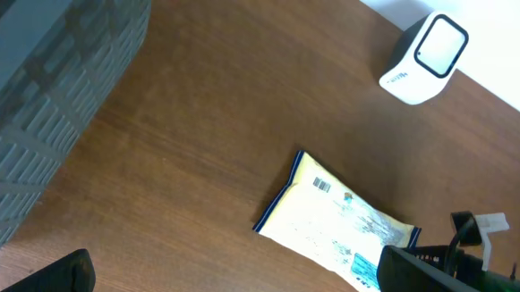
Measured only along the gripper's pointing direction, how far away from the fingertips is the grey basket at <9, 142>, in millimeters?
Approx. 92 mm.
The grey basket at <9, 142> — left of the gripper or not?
yes
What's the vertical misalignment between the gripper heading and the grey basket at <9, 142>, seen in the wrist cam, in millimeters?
A correction of 5 mm up.
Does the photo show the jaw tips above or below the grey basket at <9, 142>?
The jaw tips appear below the grey basket at <9, 142> in the photo.
